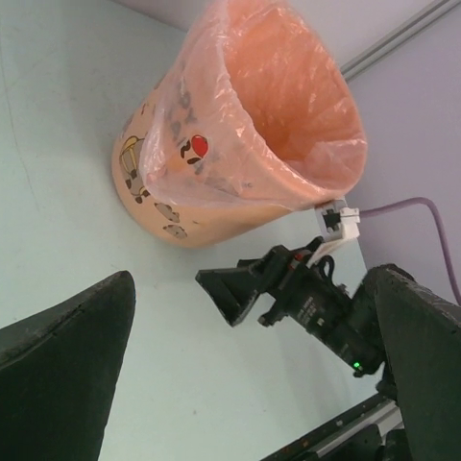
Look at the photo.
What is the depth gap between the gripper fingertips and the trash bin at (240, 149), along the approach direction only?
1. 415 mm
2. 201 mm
2. 201 mm
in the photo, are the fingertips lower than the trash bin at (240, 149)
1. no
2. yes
2. yes
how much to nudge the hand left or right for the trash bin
13 mm left
